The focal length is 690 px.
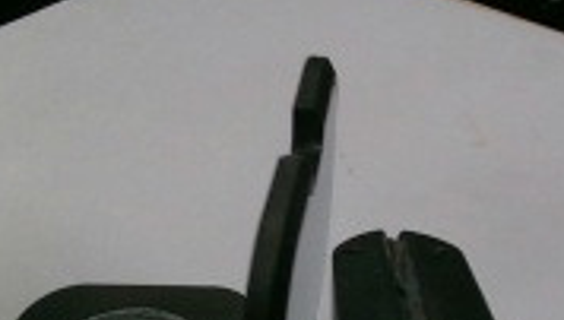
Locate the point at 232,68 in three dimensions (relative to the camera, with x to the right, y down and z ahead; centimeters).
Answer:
(-3.1, -5.8, 46.1)

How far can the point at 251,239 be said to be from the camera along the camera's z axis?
331 mm

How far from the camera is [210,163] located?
0.383 meters

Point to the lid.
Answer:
(299, 201)

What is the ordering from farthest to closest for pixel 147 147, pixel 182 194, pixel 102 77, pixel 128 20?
1. pixel 128 20
2. pixel 102 77
3. pixel 147 147
4. pixel 182 194

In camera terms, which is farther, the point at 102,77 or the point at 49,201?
the point at 102,77

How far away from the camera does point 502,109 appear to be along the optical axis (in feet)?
1.267

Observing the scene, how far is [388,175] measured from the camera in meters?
0.354

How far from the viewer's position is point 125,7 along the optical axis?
55.1 centimetres

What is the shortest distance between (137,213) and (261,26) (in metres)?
0.195

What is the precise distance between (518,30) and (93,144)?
0.277 meters

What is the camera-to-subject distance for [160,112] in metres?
0.430

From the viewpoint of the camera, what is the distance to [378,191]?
1.135ft

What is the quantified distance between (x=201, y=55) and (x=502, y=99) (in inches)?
7.95

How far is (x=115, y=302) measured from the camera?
202 millimetres

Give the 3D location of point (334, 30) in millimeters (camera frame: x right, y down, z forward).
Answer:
(37, -88, 484)

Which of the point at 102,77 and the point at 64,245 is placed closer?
the point at 64,245

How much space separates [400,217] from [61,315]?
17.7 cm
